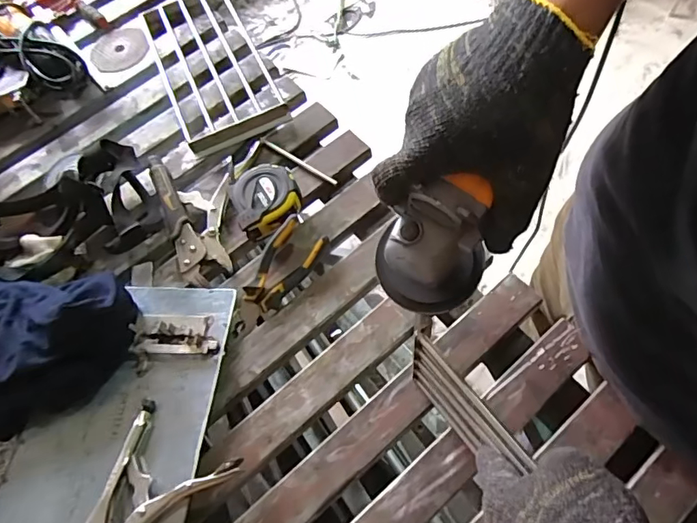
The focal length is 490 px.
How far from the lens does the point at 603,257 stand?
1.197 feet

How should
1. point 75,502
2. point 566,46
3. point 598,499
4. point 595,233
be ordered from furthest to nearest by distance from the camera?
1. point 75,502
2. point 595,233
3. point 598,499
4. point 566,46

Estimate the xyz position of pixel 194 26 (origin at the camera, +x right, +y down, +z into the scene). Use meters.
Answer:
(-0.255, -0.391, 0.821)

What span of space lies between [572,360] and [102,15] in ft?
3.011

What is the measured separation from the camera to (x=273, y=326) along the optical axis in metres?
0.593

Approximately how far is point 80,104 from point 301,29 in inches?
56.93

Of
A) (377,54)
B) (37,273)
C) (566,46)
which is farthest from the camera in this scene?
(377,54)

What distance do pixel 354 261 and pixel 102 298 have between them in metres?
0.283

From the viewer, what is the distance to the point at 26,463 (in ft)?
1.760

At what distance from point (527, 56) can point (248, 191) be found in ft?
1.340

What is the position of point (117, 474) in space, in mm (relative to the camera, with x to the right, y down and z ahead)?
(-223, 205, 498)

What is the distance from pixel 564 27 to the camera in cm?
27.9

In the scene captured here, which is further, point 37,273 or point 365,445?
point 37,273

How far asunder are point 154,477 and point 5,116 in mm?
608

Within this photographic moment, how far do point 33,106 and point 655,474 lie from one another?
0.958 m

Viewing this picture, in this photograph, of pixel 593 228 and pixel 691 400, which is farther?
pixel 593 228

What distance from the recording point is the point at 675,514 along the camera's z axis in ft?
1.501

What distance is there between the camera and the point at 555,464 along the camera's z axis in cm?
33.7

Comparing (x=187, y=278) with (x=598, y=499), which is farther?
(x=187, y=278)

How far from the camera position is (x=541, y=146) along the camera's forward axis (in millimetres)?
303

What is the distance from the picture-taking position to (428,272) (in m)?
0.363

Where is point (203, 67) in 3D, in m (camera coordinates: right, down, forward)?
(-0.231, -0.311, 0.794)

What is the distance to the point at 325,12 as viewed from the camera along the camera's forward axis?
204.6cm
